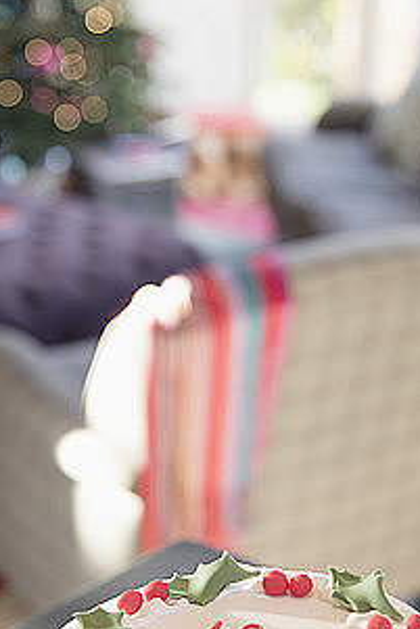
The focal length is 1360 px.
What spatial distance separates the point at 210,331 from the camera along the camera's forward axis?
1816mm

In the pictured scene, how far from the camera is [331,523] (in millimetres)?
2172

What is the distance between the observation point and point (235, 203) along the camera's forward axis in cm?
554

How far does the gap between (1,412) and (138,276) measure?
46.2 inches

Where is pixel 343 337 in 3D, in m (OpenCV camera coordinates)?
(0.19, 0.03, 1.94)

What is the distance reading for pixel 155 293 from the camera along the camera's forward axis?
72.8 inches

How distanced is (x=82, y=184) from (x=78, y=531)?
2911 mm

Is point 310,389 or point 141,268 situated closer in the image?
point 310,389

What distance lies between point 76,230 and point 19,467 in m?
1.45

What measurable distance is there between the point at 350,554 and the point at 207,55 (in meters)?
4.14

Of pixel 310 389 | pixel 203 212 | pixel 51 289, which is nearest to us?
pixel 310 389

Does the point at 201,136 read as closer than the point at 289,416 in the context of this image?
No

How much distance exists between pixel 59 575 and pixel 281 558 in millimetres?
392

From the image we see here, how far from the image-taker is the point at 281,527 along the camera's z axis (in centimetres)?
209

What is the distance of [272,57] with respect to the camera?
6092 mm

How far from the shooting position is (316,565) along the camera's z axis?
2.15 m

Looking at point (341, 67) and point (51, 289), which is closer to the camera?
point (51, 289)

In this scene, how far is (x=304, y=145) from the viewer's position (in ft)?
14.9

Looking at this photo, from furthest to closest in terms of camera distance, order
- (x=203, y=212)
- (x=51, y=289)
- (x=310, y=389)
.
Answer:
(x=203, y=212) → (x=51, y=289) → (x=310, y=389)

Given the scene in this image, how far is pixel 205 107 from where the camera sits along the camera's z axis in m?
6.02

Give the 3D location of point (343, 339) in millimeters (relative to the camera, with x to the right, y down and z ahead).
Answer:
(191, 36, 1941)

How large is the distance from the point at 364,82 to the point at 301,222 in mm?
2046

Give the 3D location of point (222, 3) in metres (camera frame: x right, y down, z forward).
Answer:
(0.05, -1.36, 5.99)
